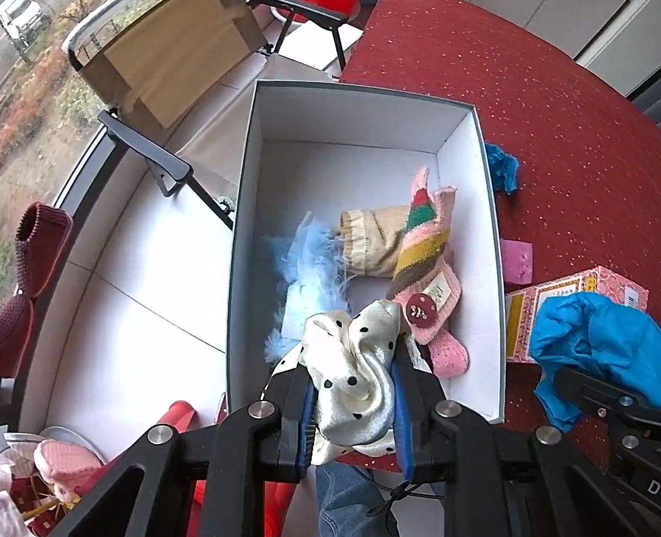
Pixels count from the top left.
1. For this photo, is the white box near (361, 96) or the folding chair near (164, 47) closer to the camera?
white box
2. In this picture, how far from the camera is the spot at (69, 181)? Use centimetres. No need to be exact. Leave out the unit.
65
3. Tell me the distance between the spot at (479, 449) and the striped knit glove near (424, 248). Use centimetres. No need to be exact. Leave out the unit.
20
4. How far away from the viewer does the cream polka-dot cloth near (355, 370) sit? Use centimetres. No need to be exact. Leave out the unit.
9
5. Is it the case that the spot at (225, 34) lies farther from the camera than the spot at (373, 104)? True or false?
True
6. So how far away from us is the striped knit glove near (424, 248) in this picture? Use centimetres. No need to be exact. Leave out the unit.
25
